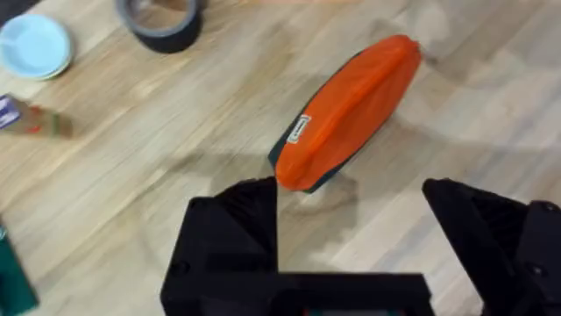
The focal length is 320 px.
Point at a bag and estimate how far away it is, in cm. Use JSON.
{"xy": [345, 111], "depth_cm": 33.9}
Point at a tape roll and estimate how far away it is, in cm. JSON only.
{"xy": [162, 21], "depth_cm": 42.0}
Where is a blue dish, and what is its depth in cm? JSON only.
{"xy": [36, 46], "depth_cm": 39.2}
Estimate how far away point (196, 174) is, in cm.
41.2
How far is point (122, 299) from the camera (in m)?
0.394
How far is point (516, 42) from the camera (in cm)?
47.1
